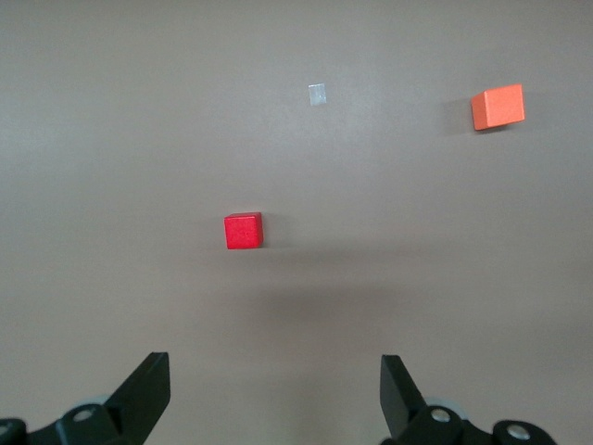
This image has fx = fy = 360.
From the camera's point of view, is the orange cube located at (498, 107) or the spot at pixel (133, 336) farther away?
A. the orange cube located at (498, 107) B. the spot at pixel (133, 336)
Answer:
B
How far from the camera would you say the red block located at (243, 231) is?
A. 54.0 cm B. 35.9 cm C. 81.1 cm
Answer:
A
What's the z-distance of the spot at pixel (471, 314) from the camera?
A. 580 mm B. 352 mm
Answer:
A
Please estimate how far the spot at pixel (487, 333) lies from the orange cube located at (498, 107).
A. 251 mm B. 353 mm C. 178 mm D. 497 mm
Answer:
B
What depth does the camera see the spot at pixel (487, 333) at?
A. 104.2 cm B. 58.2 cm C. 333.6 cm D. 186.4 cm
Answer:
B
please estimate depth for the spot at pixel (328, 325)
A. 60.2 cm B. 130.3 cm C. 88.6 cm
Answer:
A
